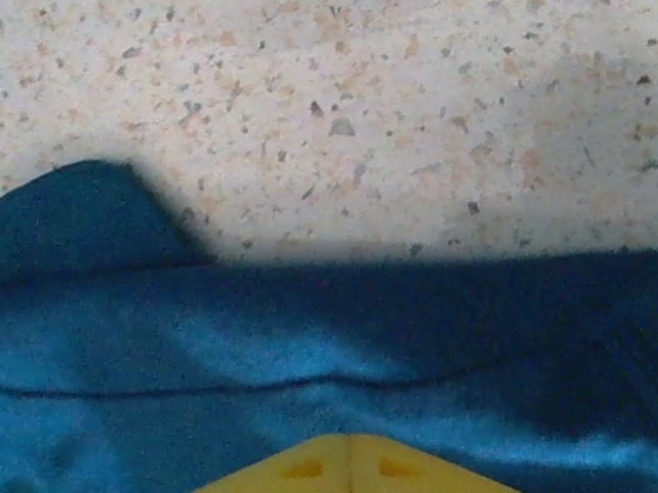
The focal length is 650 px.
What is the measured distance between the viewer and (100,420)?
0.489ft

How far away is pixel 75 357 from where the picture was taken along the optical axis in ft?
0.470

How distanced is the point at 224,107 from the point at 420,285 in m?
0.060

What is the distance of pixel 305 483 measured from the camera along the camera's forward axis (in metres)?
0.077

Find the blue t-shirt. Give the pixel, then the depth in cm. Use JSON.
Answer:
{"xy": [309, 353], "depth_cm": 12.6}

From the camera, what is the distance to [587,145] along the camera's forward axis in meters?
0.121

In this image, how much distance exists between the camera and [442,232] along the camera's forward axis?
0.134 m

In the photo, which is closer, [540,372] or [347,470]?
[347,470]

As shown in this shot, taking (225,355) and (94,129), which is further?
(94,129)

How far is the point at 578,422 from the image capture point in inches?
4.32

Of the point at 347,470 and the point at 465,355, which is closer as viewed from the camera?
the point at 347,470

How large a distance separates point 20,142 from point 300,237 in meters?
0.080

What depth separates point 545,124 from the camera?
4.84 inches

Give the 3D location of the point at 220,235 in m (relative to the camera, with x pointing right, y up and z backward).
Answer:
(-0.025, 0.003, -0.152)

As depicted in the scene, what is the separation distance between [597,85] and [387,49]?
0.041m

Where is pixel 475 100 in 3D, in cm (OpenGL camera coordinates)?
(2.9, 2.9, -12.7)

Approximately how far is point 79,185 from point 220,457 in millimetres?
70

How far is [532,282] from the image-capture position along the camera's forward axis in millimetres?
118
